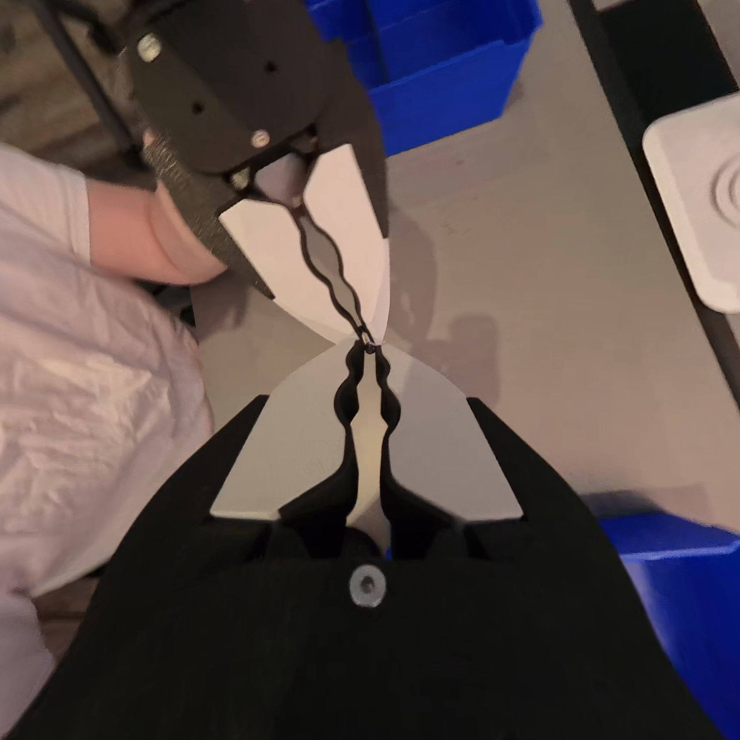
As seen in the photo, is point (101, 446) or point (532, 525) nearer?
point (532, 525)

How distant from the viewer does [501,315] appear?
36.0cm

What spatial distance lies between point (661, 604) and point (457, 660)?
0.42 m

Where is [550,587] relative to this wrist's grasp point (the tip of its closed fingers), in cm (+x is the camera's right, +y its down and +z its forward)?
(3.1, 4.7, -9.0)

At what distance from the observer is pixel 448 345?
14.49 inches

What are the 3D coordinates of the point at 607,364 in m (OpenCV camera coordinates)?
(0.256, -0.006, 0.334)

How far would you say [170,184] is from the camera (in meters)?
0.13

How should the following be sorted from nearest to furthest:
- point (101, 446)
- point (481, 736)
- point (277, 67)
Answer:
point (481, 736) < point (277, 67) < point (101, 446)

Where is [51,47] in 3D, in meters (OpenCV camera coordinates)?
(-1.668, -1.689, 1.624)

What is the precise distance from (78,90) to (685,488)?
2.66m

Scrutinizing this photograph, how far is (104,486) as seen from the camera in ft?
0.94

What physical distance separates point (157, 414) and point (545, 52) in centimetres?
63.2

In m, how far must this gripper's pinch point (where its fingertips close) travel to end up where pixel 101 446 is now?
0.30

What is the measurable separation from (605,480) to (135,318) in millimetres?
558

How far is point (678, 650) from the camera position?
295 millimetres

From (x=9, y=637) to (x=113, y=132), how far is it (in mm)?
1786

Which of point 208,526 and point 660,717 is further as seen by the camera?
point 208,526

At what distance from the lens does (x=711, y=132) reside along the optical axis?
1.092ft

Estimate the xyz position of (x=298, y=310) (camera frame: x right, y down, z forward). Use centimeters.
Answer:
(-3.5, -2.9, 15.1)

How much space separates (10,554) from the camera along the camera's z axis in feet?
0.74

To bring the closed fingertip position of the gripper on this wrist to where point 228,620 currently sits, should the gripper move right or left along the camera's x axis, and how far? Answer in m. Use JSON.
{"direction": "left", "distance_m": 0.020}

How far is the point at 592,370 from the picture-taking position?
336 millimetres

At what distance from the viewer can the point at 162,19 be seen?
0.11 m

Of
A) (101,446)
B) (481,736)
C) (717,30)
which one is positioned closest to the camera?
(481,736)

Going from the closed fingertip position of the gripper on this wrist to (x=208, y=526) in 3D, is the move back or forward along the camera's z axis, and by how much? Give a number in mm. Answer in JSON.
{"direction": "back", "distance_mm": 83}

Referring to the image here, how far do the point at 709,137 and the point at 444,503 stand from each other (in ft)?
1.71

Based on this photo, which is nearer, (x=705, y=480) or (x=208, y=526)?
(x=208, y=526)
